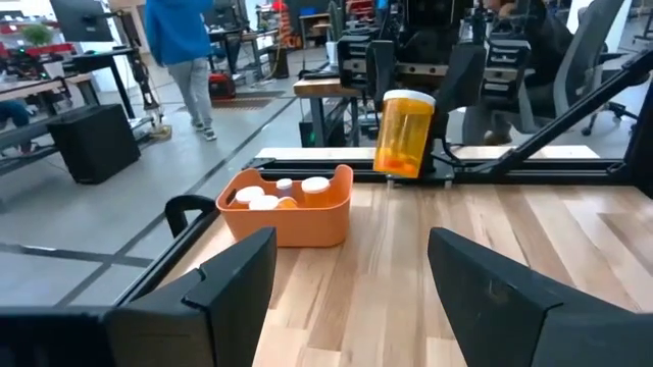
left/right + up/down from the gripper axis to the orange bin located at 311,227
3.6 centimetres left, then 16.0 centimetres down

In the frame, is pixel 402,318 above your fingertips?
no

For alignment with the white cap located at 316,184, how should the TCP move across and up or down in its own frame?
3.1 centimetres left, then 12.2 centimetres down

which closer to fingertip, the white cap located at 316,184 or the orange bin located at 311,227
the orange bin

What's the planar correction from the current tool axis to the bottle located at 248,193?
14.0 centimetres left, then 13.5 centimetres down

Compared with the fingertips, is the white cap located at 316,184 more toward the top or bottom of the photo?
top

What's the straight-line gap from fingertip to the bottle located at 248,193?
44.2 centimetres

